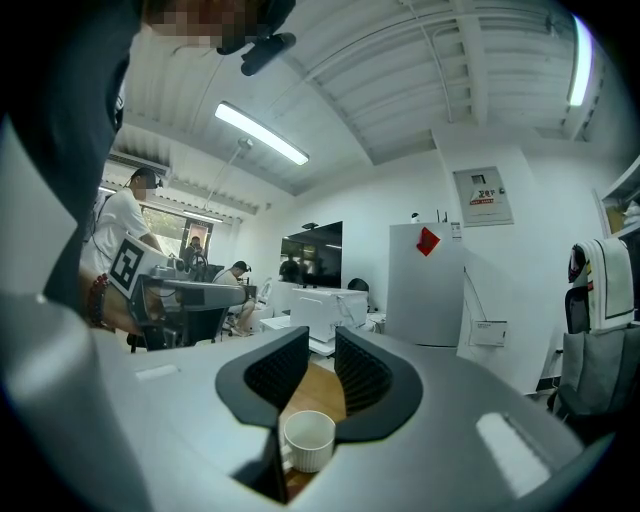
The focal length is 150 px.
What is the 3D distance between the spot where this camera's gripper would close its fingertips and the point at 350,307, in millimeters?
784

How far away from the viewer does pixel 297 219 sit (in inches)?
109.36

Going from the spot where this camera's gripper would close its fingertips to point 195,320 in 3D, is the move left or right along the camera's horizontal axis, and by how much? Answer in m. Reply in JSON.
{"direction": "left", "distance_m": 0.158}

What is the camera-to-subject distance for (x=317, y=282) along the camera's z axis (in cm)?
166.4

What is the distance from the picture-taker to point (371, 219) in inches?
71.47

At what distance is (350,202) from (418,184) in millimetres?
924

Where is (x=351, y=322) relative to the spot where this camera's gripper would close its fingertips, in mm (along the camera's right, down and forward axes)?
(181, 361, 725)

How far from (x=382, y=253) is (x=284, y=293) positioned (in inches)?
70.36

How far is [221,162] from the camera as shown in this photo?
1774 mm

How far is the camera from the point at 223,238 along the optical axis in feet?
13.97

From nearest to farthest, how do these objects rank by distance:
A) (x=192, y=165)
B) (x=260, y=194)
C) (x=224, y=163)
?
(x=224, y=163) → (x=192, y=165) → (x=260, y=194)

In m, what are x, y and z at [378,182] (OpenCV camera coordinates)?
(0.750, -0.934, 1.826)

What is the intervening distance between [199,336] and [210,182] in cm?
382.2

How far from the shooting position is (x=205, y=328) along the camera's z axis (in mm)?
163

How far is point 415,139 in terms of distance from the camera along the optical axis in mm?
1489

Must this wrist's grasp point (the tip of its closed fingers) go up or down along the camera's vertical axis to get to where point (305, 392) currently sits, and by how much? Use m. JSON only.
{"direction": "down", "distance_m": 0.367}

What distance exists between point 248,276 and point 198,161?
2846mm

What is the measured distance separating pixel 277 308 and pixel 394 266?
2297 millimetres

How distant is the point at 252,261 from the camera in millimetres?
3653

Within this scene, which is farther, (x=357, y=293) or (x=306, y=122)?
(x=306, y=122)

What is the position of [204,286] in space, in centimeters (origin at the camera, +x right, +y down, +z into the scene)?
(-13.3, 3.8, 14.2)

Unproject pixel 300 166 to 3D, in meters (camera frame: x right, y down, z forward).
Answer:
(-0.370, -1.475, 2.353)

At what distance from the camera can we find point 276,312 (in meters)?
2.62

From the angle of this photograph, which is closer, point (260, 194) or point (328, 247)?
point (328, 247)

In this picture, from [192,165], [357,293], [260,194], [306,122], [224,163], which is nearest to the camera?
[357,293]

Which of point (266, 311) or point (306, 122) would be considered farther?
point (266, 311)

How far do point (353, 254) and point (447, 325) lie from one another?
131.0cm
